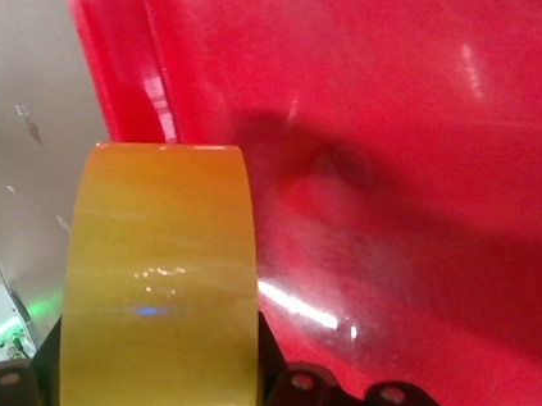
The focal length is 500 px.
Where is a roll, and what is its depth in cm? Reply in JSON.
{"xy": [160, 270], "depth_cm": 12.8}
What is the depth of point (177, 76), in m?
0.244
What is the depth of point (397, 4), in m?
0.139
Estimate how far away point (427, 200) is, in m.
0.157
